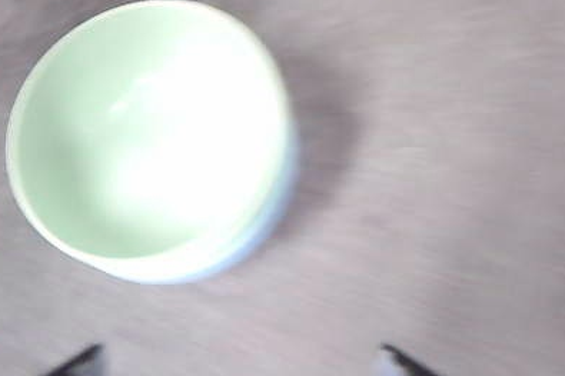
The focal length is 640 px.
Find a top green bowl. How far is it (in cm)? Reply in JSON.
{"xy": [149, 135], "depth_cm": 38.6}
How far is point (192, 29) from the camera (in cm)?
34.4
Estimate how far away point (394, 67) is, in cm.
38.7
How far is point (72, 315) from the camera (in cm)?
37.8
